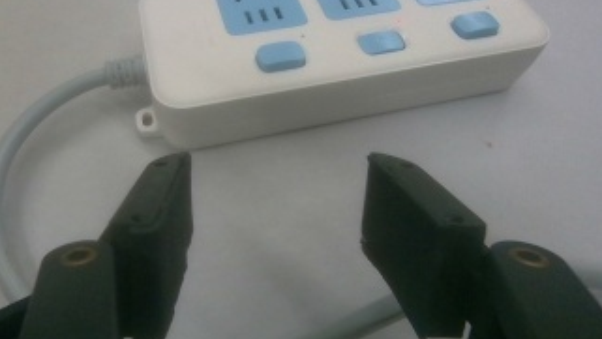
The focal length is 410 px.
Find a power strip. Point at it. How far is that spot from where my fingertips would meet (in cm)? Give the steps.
Where the fingertips would meet: at (275, 179), depth ~ 11.2 cm
Power strip: at (344, 34), depth ~ 16.4 cm
Ahead = object depth - fingertip depth = 16.4 - 11.2 = 5.2 cm
Right of the fingertips ~ 3.2 cm
Down from the fingertips ~ -5.5 cm
Straight-line distance = sqrt(ahead**2 + right**2 + down**2) = sqrt(5.2**2 + 3.2**2 + (-5.5)**2) = 8.2 cm
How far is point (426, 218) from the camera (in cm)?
7.3
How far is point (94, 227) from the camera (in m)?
0.151
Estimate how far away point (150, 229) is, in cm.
7.0
